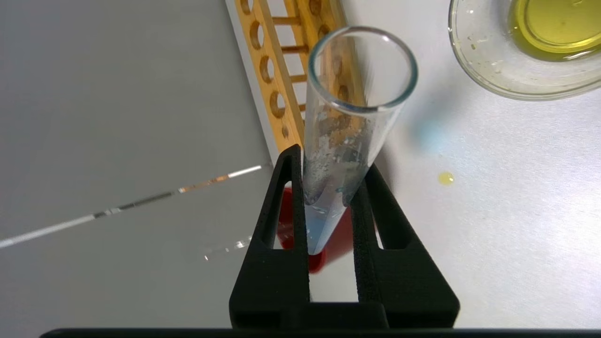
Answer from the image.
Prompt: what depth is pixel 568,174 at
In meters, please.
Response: 0.176 m

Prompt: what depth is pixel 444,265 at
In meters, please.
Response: 0.262 m

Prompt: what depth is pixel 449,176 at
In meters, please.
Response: 0.237 m

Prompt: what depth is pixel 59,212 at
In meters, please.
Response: 0.332 m

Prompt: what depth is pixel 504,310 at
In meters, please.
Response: 0.230 m

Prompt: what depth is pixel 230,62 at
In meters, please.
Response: 0.454 m

